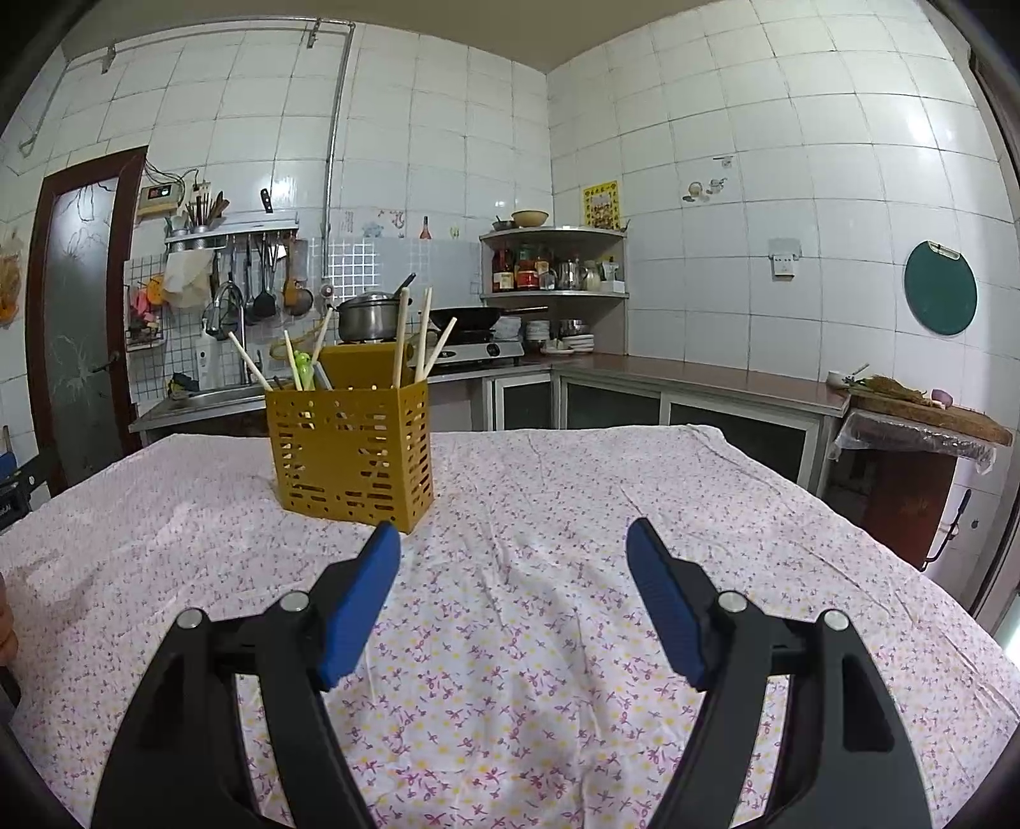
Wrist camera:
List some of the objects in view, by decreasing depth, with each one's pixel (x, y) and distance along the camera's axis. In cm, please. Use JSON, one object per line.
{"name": "red sauce jar", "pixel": [526, 280], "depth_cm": 187.9}
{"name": "metal kettle", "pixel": [570, 273], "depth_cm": 182.9}
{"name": "yellow bowl", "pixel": [530, 218], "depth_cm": 174.8}
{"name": "black frying pan", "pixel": [468, 318], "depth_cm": 153.0}
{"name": "gas stove", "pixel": [453, 357], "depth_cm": 139.1}
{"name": "silver cooking pot", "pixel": [368, 316], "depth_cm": 128.8}
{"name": "yellow plastic utensil basket", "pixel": [358, 454], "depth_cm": 33.3}

